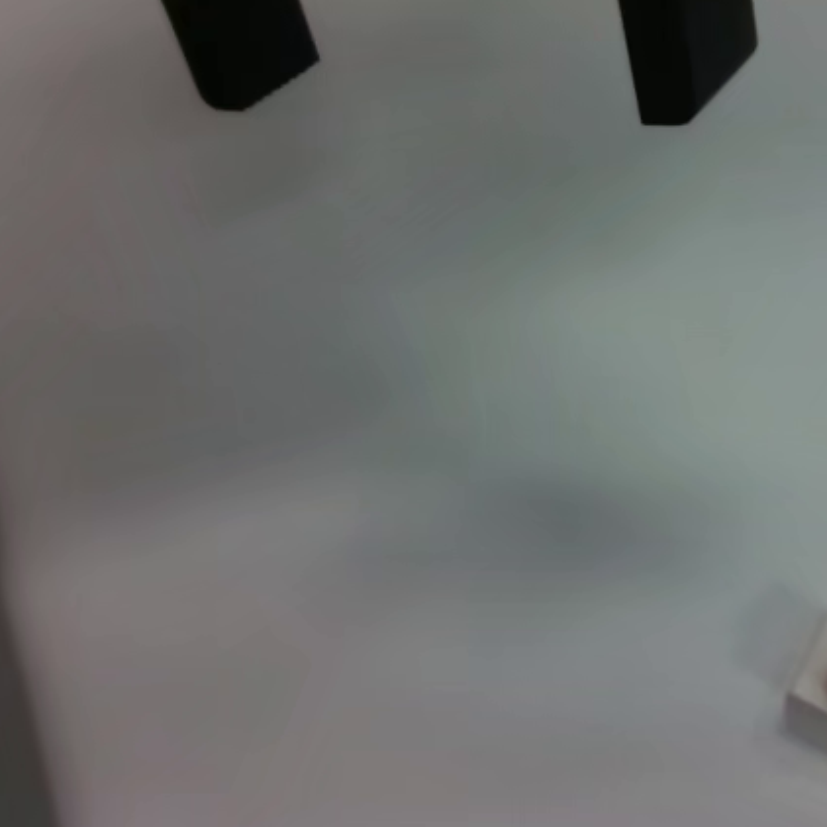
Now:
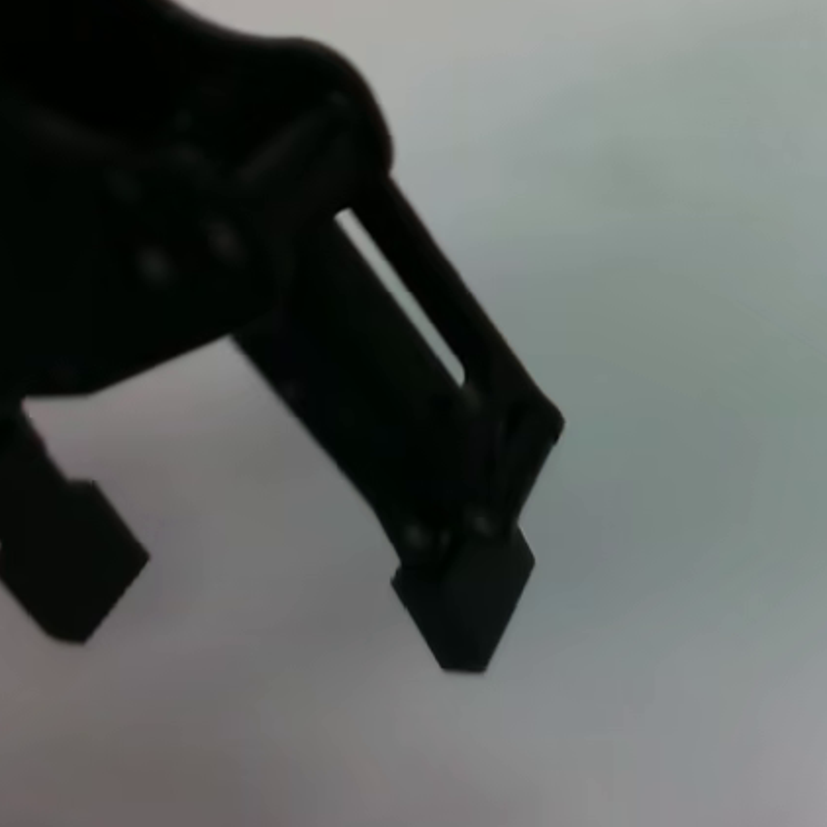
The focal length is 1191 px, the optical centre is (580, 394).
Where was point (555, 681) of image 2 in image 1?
[703, 312]
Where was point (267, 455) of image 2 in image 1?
[421, 42]
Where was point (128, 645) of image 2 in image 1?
[247, 214]
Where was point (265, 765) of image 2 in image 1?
[376, 354]
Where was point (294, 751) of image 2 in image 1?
[409, 345]
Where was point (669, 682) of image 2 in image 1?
out of view
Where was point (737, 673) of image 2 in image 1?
out of view
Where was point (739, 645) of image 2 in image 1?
out of view
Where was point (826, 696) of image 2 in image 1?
out of view
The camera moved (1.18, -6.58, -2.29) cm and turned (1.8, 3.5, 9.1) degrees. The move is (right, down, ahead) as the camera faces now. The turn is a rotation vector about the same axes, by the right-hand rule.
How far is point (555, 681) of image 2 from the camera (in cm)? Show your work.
Match in image 1: (703, 312)
Lens distortion: small
With the camera's turn undone = (703, 312) rotated by (-1.8, -3.5, -9.1) degrees = (619, 337)
Disparity in y = 337 - 681 = -344 px
Pixels from centre = 337 - 394 = -57 px
Depth = (focal length · move down - pixels from centre · move ahead) / disparity = (1191 · (-6.58) - (-57) · (-2.29)) / (-344) = (-7836.78 - 130.53) / (-344) = -7967.31 / (-344) = 23.2 cm
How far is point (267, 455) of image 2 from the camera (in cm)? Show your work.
Match in image 1: (421, 42)
Lens distortion: small
With the camera's turn undone = (421, 42) rotated by (-1.8, -3.5, -9.1) degrees = (297, 114)
Disparity in y = 114 - 455 = -341 px
Pixels from centre = 114 - 394 = -280 px
Depth = (focal length · move down - pixels from centre · move ahead) / disparity = (1191 · (-6.58) - (-280) · (-2.29)) / (-341) = (-7836.78 - 641.2) / (-341) = -8477.98 / (-341) = 24.9 cm
